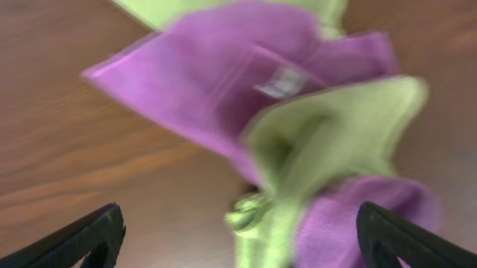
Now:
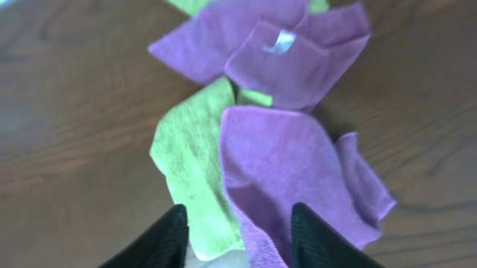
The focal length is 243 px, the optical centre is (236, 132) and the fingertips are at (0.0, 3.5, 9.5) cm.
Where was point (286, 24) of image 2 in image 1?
[289, 54]
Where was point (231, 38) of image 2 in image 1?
[213, 67]
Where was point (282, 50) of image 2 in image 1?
[283, 91]
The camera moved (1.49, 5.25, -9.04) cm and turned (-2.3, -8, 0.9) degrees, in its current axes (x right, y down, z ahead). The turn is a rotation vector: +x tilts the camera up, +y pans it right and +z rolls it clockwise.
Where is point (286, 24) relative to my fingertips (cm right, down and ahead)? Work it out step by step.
In image 1: (289, 54)
Lens distortion: small
Corrected for the turn = (289, 54) rotated by (2.3, 8, -0.9) degrees = (326, 38)
Parallax in x = 326 - 286 = 40 px
Pixels from centre = 326 - 236 = 90 px
Depth = (focal length * move right - pixels from centre * move ahead) / parallax = (243 * 1.49 - 90 * (-9.04)) / 40 = (362.07 - (-813.6)) / 40 = 1175.67 / 40 = 29.4 cm
Right of the camera: about 6.2 cm
Down from the camera: about -13.3 cm
From the fingertips = (right, down, depth) - fingertips = (6.2, -13.3, 29.4) - (0.0, 3.5, 9.5) = (6.2, -16.8, 19.9) cm
Is that point where the fingertips would close? no
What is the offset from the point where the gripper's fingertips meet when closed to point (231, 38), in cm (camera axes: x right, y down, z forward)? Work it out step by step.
In image 1: (213, 67)
Lens distortion: small
Corrected for the turn = (213, 67) rotated by (2.3, 8, -0.9) degrees = (246, 57)
Parallax in y = 57 - 38 = 19 px
Pixels from centre = 57 - 132 = -75 px
Depth = (focal length * move down - pixels from centre * move ahead) / parallax = (243 * 5.25 - (-75) * (-9.04)) / 19 = (1275.75 - 678) / 19 = 597.75 / 19 = 31.5 cm
Right of the camera = (x - centre x) * depth / focal length = (231 - 236) * 31.5 / 243 = -0.6 cm
Down from the camera = (y - centre y) * depth / focal length = (38 - 132) * 31.5 / 243 = -12.2 cm
From the fingertips = (right, down, depth) - fingertips = (-0.6, -12.2, 31.5) - (0.0, 3.5, 9.5) = (-0.6, -15.7, 22.0) cm
Is that point where the fingertips would close? no
